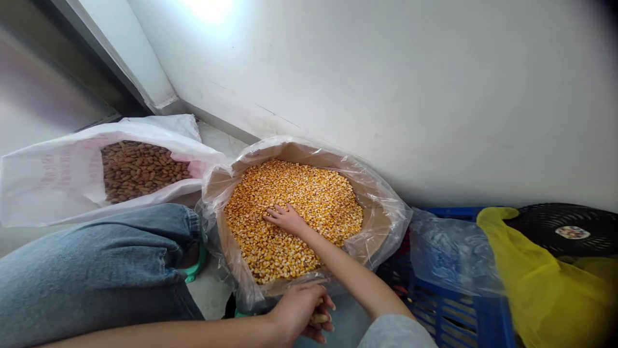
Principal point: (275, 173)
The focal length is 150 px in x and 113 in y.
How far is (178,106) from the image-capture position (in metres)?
0.652

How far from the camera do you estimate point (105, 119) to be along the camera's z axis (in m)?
0.590

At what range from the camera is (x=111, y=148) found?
1.696 feet

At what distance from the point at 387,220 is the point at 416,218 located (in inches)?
4.07

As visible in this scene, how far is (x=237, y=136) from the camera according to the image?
2.349 ft

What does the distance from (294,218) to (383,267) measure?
1.251 ft

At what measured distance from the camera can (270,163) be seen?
53.7 centimetres

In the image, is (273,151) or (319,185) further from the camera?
(319,185)

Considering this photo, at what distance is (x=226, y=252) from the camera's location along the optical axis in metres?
0.302

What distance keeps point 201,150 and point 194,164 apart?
0.129 metres

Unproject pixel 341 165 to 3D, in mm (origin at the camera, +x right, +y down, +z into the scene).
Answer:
(210, -32, 483)

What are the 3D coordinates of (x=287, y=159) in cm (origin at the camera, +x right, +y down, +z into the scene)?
(4.1, -6.2, 55.0)

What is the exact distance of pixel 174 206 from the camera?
1.213ft

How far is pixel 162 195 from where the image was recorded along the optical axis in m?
0.412

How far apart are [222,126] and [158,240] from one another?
0.635 meters

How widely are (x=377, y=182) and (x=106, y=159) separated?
0.845m

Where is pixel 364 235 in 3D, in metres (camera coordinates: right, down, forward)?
(0.232, 0.217, 0.396)

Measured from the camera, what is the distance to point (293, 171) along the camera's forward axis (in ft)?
1.724

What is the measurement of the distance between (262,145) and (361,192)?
37.0 centimetres
